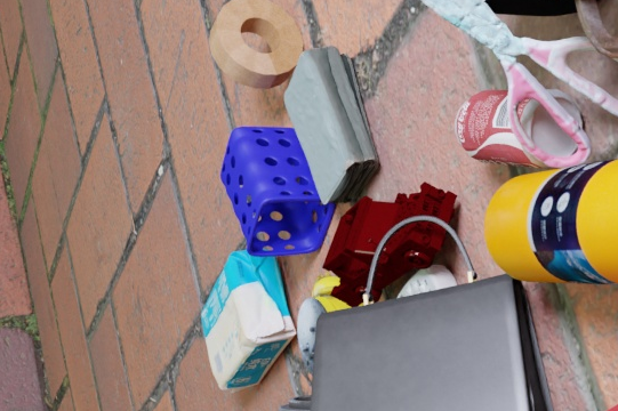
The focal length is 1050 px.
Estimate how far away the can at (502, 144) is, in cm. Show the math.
Edge pixels: (457, 112), (579, 125)
True size ~ 8.8 cm
Size in pixels = sqrt((579 - 457)**2 + (125 - 112)**2) = 123 px
Depth = focal length * true size / size in pixels = 1050 * 8.8 / 123 = 75.1 cm
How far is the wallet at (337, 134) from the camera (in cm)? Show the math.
Edge pixels: (308, 50), (352, 202)
True size ~ 15.3 cm
Size in pixels = sqrt((352 - 308)**2 + (202 - 50)**2) = 158 px
Depth = focal length * true size / size in pixels = 1050 * 15.3 / 158 = 101.7 cm
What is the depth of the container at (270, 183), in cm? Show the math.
Edge pixels: (277, 127), (277, 256)
True size ~ 13.7 cm
Size in pixels = 256 - 127 = 129 px
Depth = focal length * true size / size in pixels = 1050 * 13.7 / 129 = 111.5 cm
